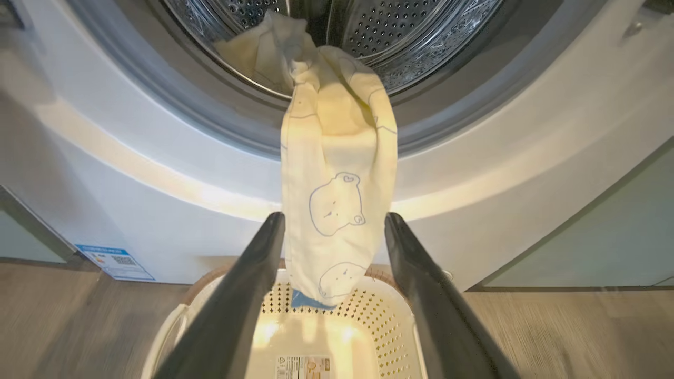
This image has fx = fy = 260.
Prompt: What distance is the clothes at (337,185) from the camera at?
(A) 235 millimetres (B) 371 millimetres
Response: (A)

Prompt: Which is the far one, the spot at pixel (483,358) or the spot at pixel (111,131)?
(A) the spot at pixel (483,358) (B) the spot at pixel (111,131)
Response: (B)

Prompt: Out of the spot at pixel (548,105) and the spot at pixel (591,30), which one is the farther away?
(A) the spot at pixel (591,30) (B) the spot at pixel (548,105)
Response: (B)

